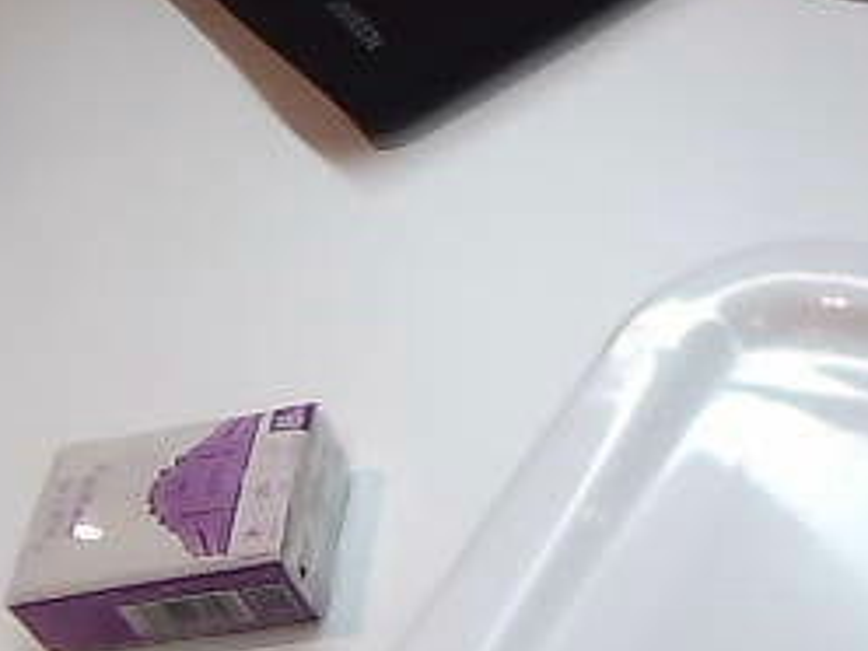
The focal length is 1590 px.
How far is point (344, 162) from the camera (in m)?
0.526
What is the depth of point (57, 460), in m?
0.417
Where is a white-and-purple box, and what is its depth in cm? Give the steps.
Location: (197, 530)
Endpoints: (19, 560), (343, 505)
Apparent span = √((343 − 19)² + (560 − 505)²) = 329 px
True span ≈ 8.1 cm
Depth = focal length × true span / apparent span = 1590 × 8.1 / 329 = 39.1 cm
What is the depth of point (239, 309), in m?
0.487
